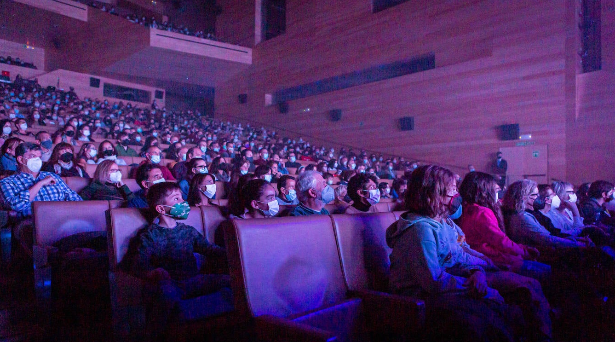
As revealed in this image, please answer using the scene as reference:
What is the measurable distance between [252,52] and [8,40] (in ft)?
29.9

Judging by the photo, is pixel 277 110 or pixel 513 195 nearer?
pixel 513 195

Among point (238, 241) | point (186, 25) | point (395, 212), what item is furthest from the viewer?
point (186, 25)

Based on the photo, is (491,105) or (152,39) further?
(152,39)

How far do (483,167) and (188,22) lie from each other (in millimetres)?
13828

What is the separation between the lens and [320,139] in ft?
42.8

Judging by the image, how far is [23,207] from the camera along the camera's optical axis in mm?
2786

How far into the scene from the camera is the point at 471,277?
159 cm

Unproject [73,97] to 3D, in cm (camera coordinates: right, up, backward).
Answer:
(-693, 217, -1197)

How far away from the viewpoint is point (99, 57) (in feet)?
46.6

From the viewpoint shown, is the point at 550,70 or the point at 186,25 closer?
the point at 550,70

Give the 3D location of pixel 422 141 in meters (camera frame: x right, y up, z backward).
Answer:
(3.04, 0.79, -10.66)

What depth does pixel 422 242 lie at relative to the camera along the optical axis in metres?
1.48

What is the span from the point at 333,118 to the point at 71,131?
7.65 m

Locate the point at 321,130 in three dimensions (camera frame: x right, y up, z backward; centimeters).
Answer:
(45, 129, -1302)

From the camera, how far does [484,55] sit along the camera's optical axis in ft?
30.9

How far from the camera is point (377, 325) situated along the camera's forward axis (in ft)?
4.83

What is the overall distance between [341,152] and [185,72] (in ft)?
23.5

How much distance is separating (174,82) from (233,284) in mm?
16258

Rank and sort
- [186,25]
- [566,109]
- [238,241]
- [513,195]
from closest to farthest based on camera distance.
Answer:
[238,241] < [513,195] < [566,109] < [186,25]

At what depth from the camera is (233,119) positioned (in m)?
16.0

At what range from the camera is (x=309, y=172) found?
2453 millimetres

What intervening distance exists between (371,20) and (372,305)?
11235 millimetres
